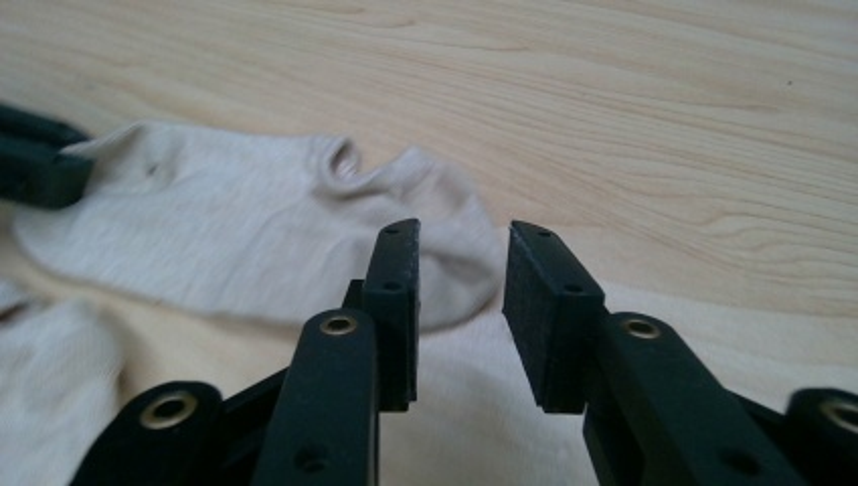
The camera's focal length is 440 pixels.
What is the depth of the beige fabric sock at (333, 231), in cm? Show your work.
True size ≈ 16.7 cm
Endpoints: (64, 209), (498, 245)
Apparent size = √((498 - 64)² + (245 - 209)²) = 435 px
Distance = focal length × true size / apparent size = 440 × 16.7 / 435 = 16.9 cm
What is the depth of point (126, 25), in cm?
25.1
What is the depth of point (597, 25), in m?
0.236
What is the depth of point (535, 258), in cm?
8.7
